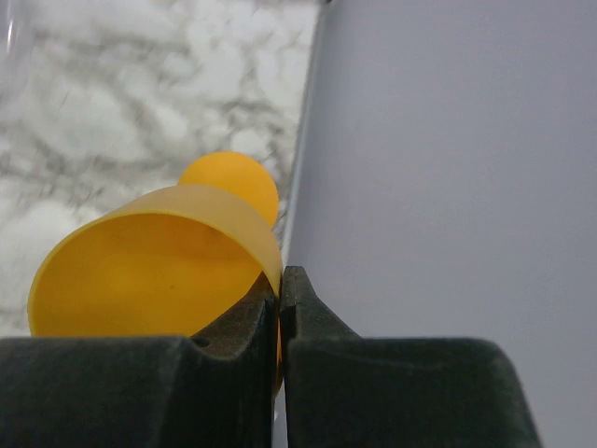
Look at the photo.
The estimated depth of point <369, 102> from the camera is 49 cm.
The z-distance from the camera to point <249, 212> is 15 cm.
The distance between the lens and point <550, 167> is 28 cm.
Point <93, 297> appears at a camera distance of 14 cm.
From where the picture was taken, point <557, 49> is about 30 cm away.
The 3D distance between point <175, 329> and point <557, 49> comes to 36 cm.
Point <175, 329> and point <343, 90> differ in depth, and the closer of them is point <175, 329>.
